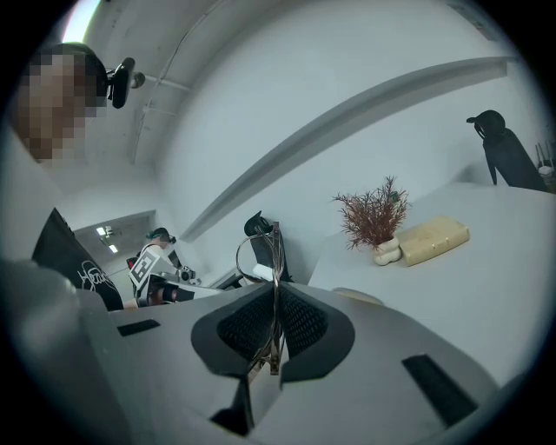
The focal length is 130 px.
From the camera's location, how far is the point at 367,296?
0.23m

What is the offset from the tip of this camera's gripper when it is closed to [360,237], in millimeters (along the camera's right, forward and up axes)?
(288, 296, -8)

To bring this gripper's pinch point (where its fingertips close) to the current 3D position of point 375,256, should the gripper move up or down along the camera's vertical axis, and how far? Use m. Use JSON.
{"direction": "down", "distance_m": 0.071}

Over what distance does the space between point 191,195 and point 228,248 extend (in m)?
0.79

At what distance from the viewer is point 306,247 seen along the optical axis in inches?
41.48

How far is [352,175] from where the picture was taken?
0.78 m

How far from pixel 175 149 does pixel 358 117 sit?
83.42 inches

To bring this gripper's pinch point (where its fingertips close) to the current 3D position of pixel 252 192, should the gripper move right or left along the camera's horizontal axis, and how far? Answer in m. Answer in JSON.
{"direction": "left", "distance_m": 0.233}

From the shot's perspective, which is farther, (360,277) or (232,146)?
(232,146)

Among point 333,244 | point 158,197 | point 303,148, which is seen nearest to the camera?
point 333,244

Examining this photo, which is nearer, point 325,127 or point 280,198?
point 325,127

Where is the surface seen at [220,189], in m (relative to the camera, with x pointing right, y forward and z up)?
(-0.542, 1.140, 0.287)

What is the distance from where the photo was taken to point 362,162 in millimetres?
728

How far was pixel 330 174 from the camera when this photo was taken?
84.2cm

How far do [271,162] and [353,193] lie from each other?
2.139ft

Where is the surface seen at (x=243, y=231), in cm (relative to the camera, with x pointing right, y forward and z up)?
(-36.6, 134.1, -12.2)

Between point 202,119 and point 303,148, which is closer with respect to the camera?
point 303,148

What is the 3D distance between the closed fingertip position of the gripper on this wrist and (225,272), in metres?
1.55

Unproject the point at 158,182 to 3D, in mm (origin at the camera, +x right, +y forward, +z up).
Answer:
(-2272, 1913, 717)

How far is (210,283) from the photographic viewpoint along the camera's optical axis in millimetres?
1199

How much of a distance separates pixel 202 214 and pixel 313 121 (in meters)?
1.43

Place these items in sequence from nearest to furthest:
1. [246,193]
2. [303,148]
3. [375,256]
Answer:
[375,256] → [303,148] → [246,193]

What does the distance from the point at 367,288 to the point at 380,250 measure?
12.7 cm

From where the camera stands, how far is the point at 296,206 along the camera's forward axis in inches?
39.81

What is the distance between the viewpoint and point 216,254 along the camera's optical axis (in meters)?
1.70

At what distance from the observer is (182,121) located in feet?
4.03

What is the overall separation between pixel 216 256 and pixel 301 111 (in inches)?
74.38
